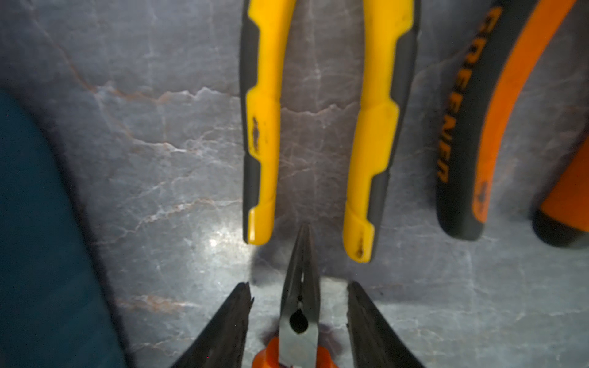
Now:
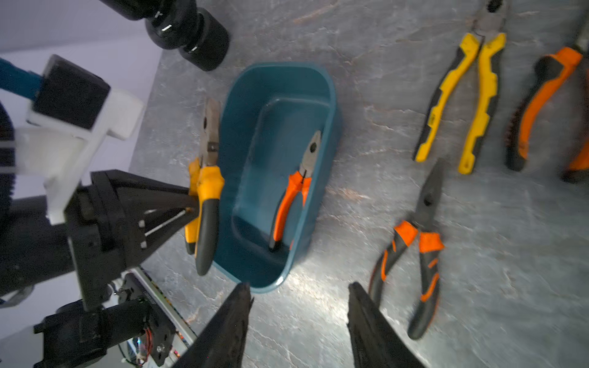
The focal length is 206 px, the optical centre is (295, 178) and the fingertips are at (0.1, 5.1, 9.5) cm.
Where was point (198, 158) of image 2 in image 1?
out of view
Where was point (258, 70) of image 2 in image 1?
out of view
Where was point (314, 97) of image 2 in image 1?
out of view
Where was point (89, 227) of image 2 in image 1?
out of view
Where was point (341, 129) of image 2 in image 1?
[67, 165]
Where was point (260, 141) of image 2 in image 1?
out of view
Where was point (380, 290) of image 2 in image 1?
out of view
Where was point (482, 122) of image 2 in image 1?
[383, 129]
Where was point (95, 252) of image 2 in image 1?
out of view
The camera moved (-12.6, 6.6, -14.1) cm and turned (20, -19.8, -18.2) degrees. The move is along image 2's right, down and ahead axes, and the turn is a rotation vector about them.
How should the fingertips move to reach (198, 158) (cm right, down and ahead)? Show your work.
In image 1: out of view, so can't triangulate
Depth ≈ 20.2 cm
Right of the camera = (x − centre x) × depth / focal length = (198 − 295) × 20.2 / 206 = -9.5 cm
Down from the camera = (y − centre y) × depth / focal length = (158 − 178) × 20.2 / 206 = -2.0 cm
Offset = (right, down, depth) − fingertips = (-9.5, -2.0, 20.2) − (0.1, 5.1, 9.5) = (-9.6, -7.1, 10.7) cm
Would the fingertips close on that exact spot? no
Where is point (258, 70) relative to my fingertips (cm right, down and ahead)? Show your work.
In image 1: out of view, so can't triangulate
Depth ≈ 27.0 cm
Right of the camera ≈ -5.0 cm
Down from the camera ≈ -13.2 cm
Offset = (right, down, depth) − fingertips = (-5.0, -13.2, 27.0) − (0.1, 5.1, 9.5) = (-5.1, -18.3, 17.5) cm
Would the fingertips close on that exact spot? no
